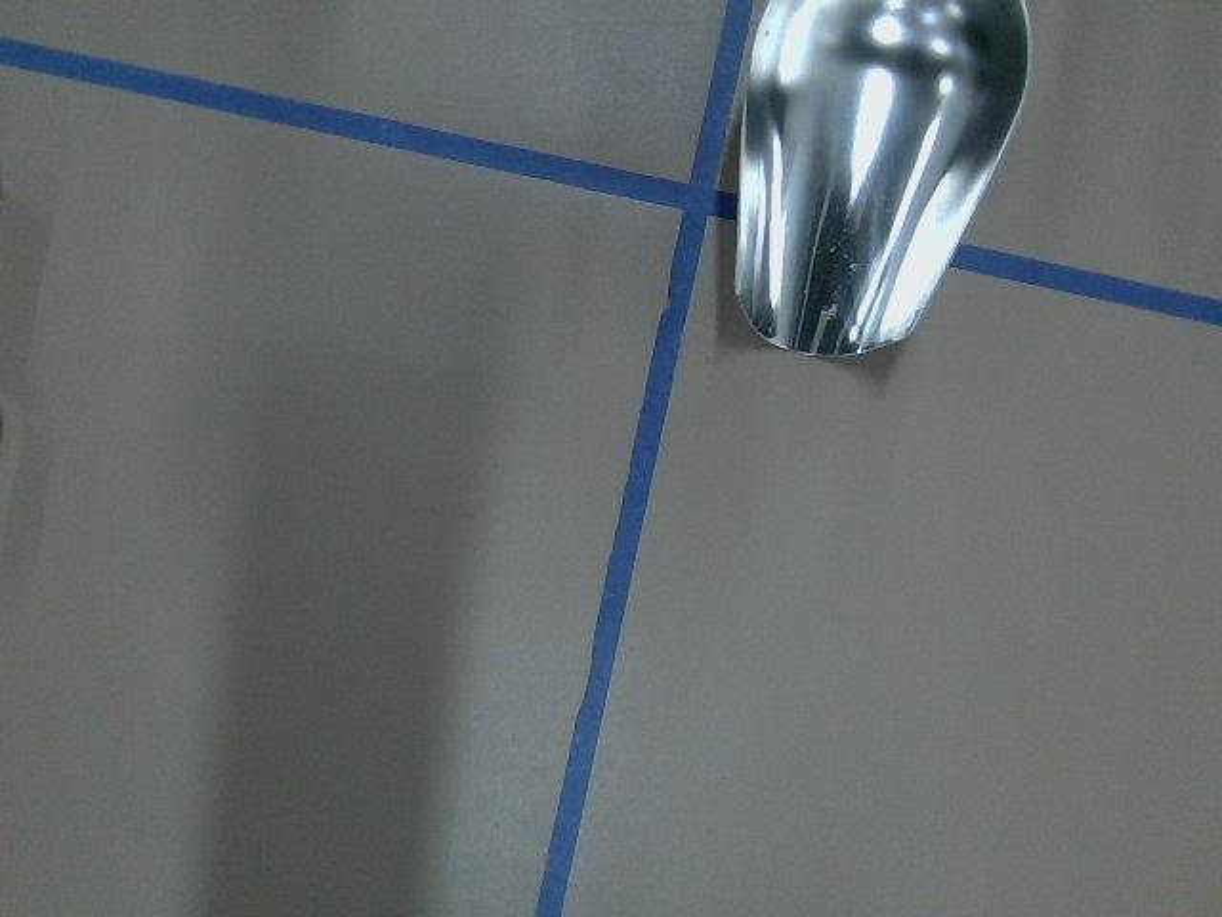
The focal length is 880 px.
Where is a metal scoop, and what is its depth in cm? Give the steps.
Position in the image: (881, 109)
Opposite edges: (741, 169), (987, 180)
Size in the image = sqrt((987 - 741)^2 + (180 - 169)^2) = 246 px
Physical size ≈ 8.7 cm
Distance = focal length * physical size / size in the image = 880 * 8.7 / 246 = 31.1 cm
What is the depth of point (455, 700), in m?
0.35
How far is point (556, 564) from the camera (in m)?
0.34
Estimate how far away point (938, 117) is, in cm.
31.1
